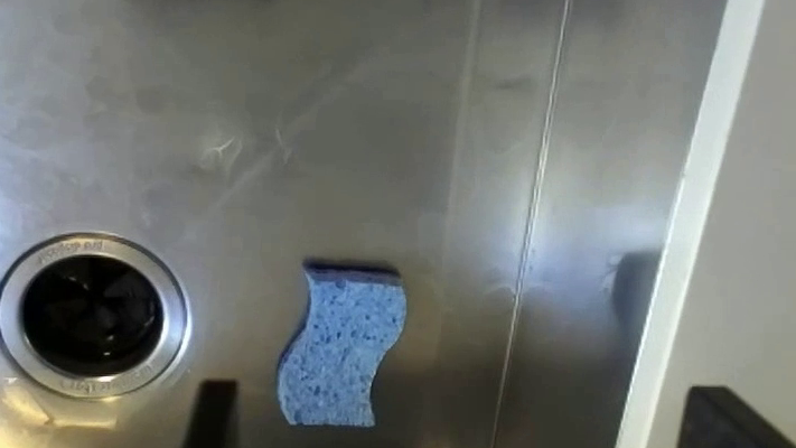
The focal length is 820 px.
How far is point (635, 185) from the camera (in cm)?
41.3
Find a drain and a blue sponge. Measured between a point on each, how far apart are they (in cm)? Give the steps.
Drain: pixel (93, 311), depth ≈ 52.0 cm
Blue sponge: pixel (344, 352), depth ≈ 53.7 cm
Difference across the image ≈ 16.2 cm
Depth difference = 53.7 - 52.0 = 1.7 cm
Straight-line distance = √(difference across the image² + depth difference²) = √(16.2² + 1.7²) = 16.3 cm
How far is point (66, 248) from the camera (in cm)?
49.4
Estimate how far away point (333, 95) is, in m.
0.473
